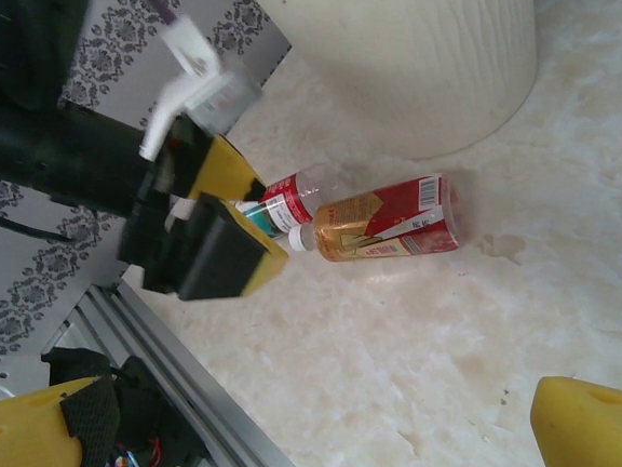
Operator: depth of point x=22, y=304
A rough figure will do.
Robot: 68 centimeters.
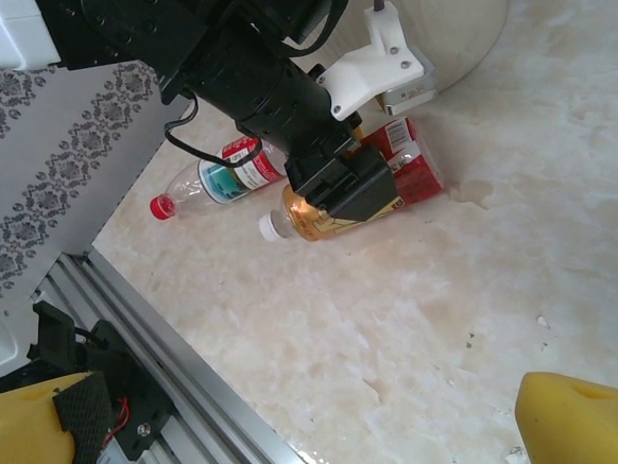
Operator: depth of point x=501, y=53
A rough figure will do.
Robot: 43 centimeters.
